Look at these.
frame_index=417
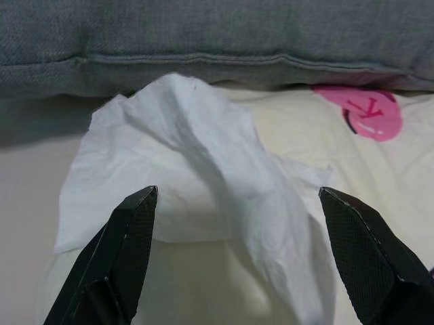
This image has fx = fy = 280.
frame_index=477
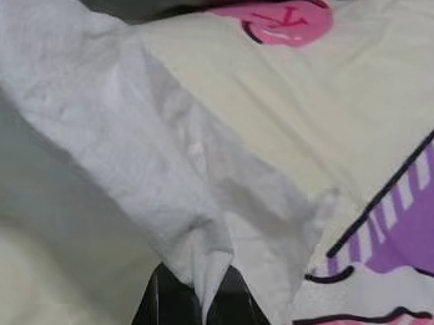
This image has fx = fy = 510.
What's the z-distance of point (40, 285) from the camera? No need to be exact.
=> 7in
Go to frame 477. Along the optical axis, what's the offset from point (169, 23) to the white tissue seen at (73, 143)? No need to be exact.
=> -7in
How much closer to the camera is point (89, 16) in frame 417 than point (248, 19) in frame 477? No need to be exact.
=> 5in
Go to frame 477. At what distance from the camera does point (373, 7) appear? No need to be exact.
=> 12in
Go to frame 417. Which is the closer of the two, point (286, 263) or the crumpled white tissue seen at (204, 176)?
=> point (286, 263)
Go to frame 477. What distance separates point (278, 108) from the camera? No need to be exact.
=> 9in
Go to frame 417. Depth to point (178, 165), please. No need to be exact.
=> 6in
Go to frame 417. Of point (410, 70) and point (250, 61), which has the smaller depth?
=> point (250, 61)
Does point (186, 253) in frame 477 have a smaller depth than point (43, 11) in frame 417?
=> yes
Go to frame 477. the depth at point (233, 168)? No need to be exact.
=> 5in
